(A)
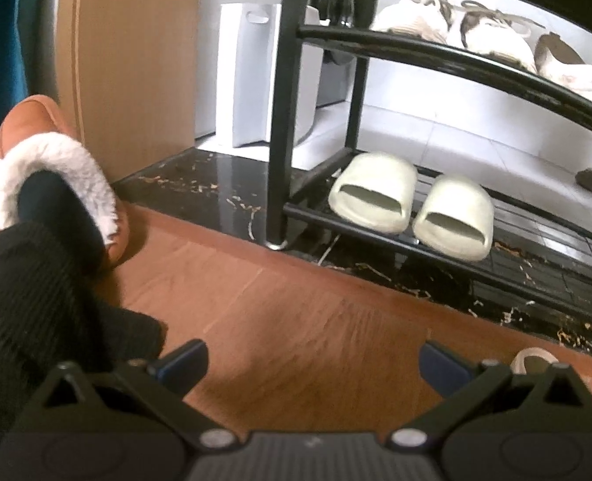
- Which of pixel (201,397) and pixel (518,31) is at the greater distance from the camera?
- Pixel (518,31)
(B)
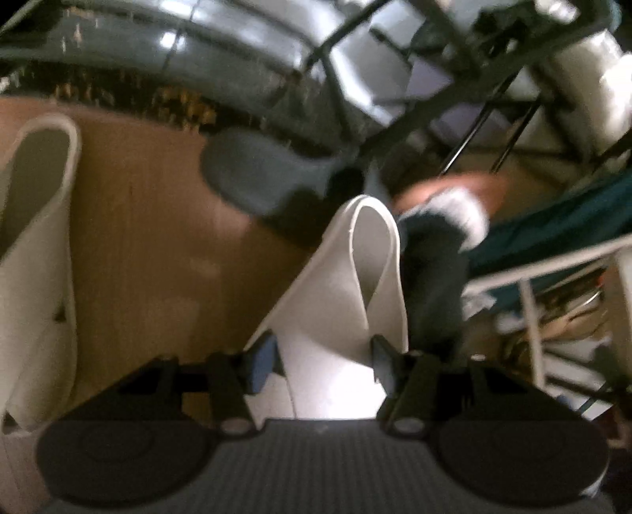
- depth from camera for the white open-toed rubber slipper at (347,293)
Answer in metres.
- 0.150 meters
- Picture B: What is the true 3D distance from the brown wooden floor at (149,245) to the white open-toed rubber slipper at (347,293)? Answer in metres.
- 0.160 meters
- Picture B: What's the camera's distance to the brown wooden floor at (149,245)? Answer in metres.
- 0.202 meters
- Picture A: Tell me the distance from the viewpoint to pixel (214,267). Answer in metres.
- 0.350 meters
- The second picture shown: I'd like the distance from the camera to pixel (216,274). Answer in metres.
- 0.237 meters
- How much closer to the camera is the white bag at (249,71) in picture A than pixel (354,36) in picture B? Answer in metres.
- 0.223 meters
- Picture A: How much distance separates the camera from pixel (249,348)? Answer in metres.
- 0.263 meters
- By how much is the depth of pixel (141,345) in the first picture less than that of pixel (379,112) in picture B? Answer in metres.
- 0.407 meters
